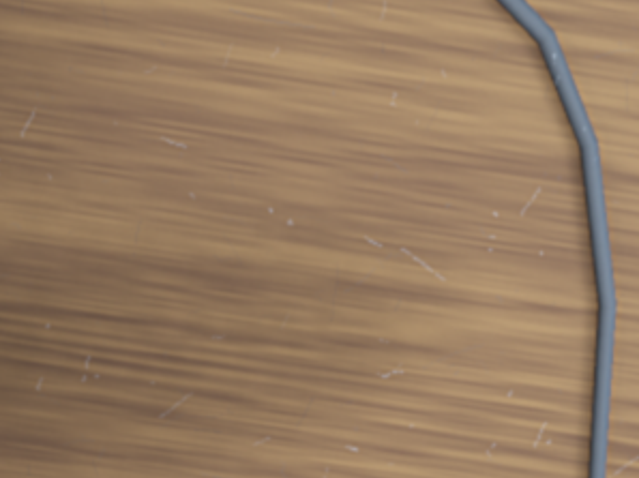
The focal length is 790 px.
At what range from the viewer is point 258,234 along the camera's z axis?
0.856 feet

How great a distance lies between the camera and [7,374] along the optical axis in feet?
0.945

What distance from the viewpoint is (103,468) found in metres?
0.292

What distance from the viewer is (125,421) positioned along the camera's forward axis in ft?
0.938
